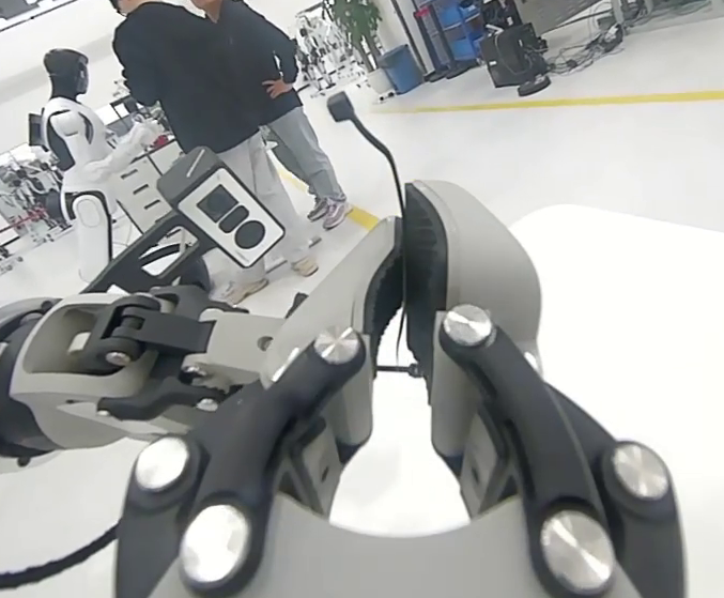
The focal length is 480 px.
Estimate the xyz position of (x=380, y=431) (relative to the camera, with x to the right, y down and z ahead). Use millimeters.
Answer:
(18, 101, 408)

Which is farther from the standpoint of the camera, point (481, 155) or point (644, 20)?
point (644, 20)

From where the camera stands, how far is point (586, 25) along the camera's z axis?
12.203 ft

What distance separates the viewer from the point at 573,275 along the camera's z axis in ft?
1.488

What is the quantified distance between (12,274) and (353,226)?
3.950 m

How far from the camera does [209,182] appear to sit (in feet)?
0.839

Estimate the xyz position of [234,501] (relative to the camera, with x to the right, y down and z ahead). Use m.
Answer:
(-0.017, 0.026, 0.072)

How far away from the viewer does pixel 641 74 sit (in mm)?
2533

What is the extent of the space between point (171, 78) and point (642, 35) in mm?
3225

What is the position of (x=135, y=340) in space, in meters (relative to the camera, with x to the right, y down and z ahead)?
(-0.074, 0.011, 0.169)

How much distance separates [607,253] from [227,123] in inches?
76.40

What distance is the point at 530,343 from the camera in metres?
0.101

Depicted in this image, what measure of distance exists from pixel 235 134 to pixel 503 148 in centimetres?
154.6

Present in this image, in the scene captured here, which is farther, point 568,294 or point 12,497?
point 12,497

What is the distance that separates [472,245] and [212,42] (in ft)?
7.349

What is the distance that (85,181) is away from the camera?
95.43 inches

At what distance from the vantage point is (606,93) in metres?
2.583

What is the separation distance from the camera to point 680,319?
1.158 ft

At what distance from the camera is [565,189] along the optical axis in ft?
6.486

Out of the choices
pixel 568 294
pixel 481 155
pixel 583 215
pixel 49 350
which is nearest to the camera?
pixel 49 350

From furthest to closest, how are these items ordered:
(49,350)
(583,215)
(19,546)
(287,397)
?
(19,546), (583,215), (49,350), (287,397)

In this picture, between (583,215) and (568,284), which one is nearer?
(568,284)

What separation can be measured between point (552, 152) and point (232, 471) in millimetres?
2587
